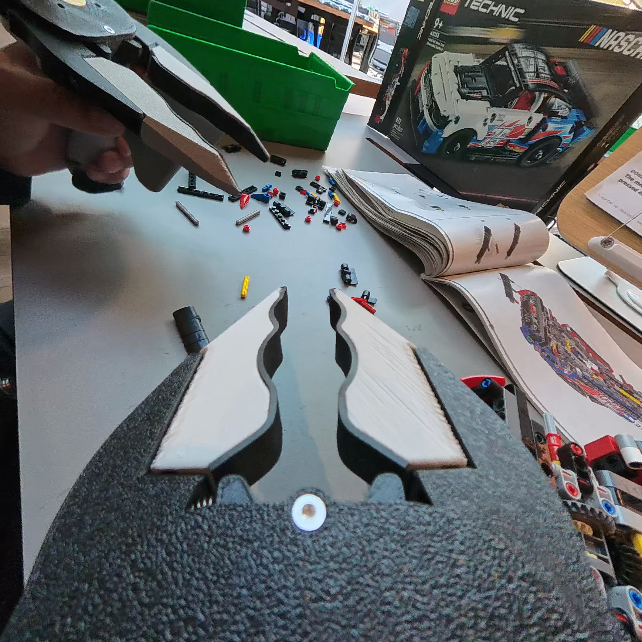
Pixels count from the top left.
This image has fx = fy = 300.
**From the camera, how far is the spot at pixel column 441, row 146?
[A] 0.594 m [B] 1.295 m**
A

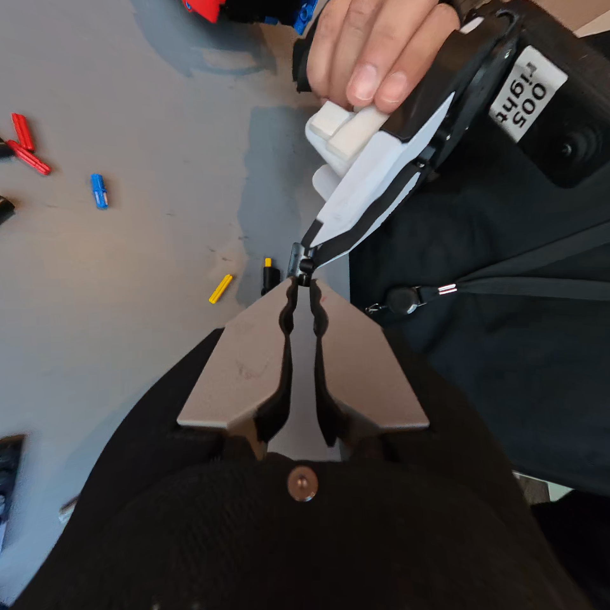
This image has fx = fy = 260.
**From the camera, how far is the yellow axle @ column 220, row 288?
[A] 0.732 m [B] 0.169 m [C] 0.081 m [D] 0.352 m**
B

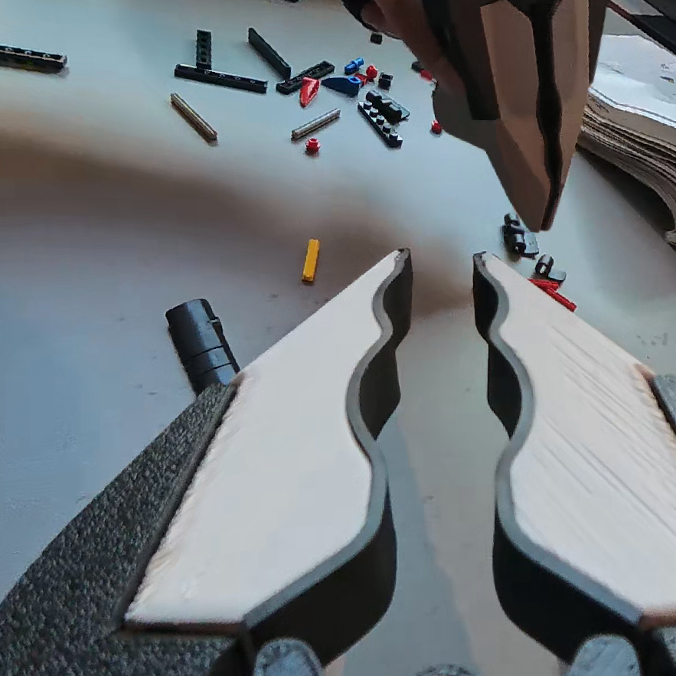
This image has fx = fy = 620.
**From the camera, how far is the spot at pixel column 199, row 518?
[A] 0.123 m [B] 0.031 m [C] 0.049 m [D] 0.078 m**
D

